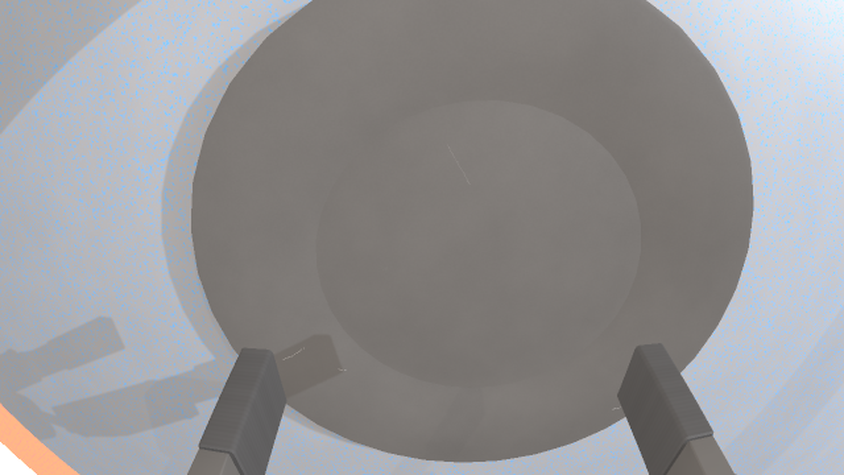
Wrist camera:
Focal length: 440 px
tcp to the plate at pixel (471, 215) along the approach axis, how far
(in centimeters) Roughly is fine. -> 7
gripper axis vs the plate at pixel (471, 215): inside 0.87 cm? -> nope
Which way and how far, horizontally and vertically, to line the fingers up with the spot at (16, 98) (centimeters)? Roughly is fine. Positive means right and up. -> (-23, +9)
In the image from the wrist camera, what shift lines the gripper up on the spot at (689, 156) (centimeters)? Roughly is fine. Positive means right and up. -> (+10, +5)
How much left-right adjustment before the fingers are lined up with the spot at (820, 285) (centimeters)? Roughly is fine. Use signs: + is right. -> +24
